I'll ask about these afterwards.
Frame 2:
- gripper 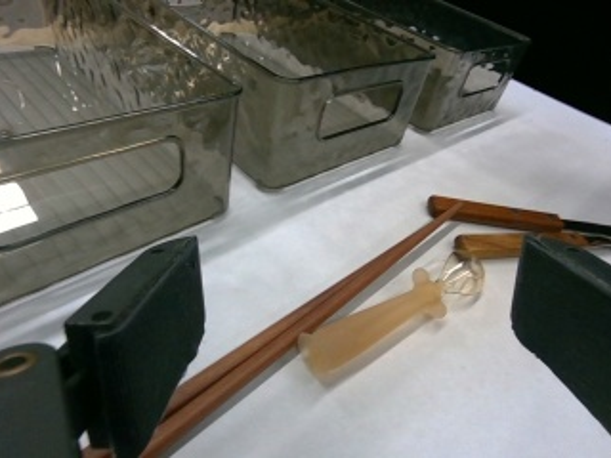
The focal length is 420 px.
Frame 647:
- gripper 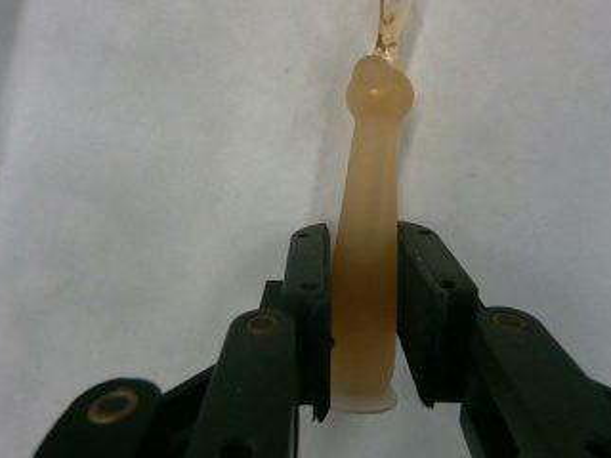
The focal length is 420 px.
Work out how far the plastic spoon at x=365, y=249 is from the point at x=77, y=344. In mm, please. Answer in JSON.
{"estimate_mm": 84}
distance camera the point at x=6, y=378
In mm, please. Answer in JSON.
{"estimate_mm": 117}
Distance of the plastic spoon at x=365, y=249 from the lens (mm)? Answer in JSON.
{"estimate_mm": 88}
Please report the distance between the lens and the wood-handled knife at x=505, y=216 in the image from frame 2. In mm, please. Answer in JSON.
{"estimate_mm": 284}
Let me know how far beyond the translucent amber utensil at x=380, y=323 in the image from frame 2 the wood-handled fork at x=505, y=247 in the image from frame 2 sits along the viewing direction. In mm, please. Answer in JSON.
{"estimate_mm": 60}
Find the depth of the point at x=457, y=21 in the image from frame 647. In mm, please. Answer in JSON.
{"estimate_mm": 107}
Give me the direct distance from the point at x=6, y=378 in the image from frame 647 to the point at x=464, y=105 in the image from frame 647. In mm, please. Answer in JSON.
{"estimate_mm": 144}
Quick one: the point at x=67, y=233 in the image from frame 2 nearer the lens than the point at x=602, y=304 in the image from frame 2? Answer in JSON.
{"estimate": false}
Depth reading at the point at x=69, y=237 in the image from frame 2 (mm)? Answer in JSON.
{"estimate_mm": 180}
